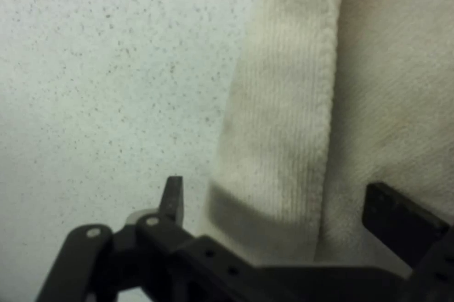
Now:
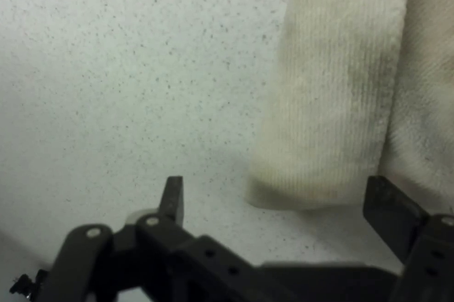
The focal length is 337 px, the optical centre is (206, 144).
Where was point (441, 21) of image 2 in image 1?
[364, 131]
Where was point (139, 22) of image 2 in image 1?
[94, 87]
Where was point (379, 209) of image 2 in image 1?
on the gripper
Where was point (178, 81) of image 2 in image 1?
[129, 147]
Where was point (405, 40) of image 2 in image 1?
[333, 142]
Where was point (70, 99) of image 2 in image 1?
[29, 148]
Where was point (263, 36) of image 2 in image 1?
[207, 118]
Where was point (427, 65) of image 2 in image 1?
[353, 168]
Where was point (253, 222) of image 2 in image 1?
hidden
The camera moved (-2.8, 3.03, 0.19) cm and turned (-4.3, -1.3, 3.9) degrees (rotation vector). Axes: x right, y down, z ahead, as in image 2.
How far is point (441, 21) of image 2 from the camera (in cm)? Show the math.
Same point in image 1: (364, 131)
Lens distortion: small
Without the rotation = (364, 131) rotated by (4.3, 1.3, -3.9) degrees = (372, 94)
Shift in y = 94 - 21 = 73 px
Pixels from centre = 94 - 144 = -50 px
Depth = (focal length * move down - pixels from centre * move ahead) / shift = (337 * 3.03 - (-50) * 0.19) / 73 = (1021.11 - (-9.5)) / 73 = 1030.61 / 73 = 14.1 cm
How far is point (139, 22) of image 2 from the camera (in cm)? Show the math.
Same point in image 1: (94, 87)
Lens distortion: small
Without the rotation = (94, 87) rotated by (4.3, 1.3, -3.9) degrees = (96, 69)
Shift in y = 69 - 22 = 47 px
Pixels from centre = 69 - 144 = -75 px
Depth = (focal length * move down - pixels from centre * move ahead) / shift = (337 * 3.03 - (-75) * 0.19) / 47 = (1021.11 - (-14.25)) / 47 = 1035.36 / 47 = 22.0 cm
